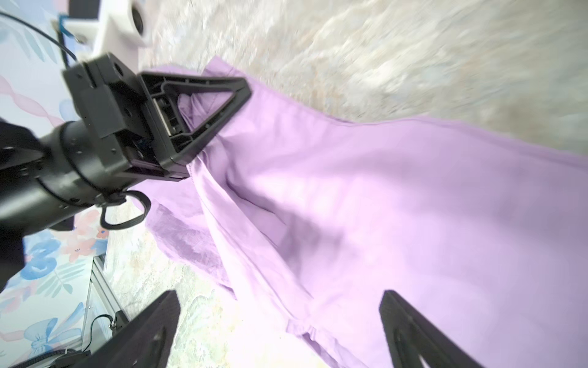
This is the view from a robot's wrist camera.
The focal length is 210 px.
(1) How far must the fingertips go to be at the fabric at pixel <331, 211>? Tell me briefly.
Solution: roughly 10.4 cm
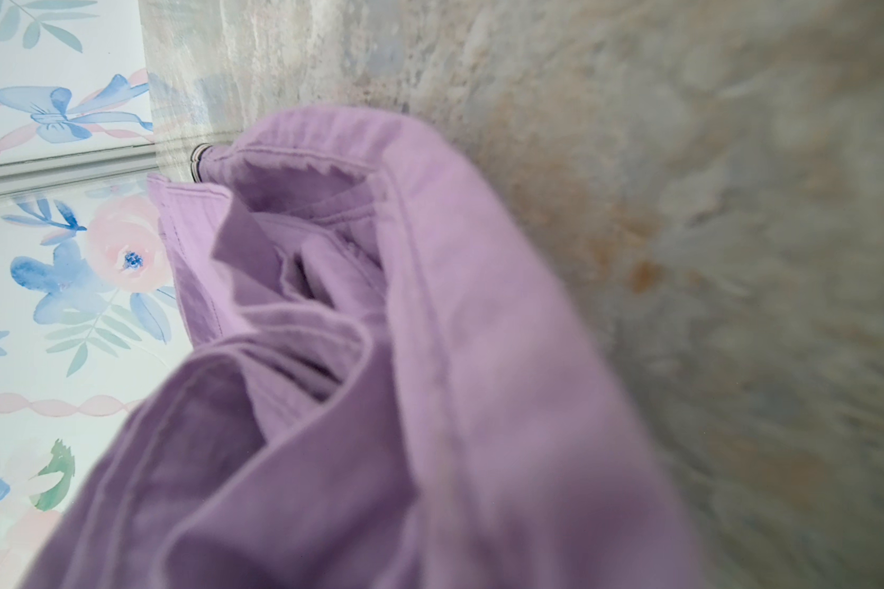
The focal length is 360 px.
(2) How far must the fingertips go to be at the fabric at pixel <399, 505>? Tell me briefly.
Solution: roughly 3.3 cm
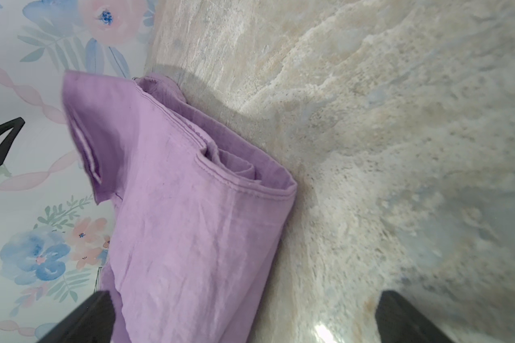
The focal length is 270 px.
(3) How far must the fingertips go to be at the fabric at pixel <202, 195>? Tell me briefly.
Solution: roughly 7.0 cm
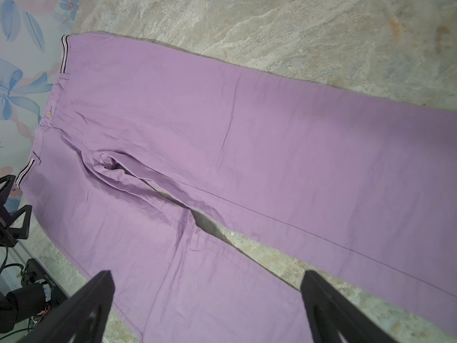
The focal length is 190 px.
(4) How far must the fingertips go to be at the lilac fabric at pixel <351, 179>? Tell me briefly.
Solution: roughly 23.0 cm
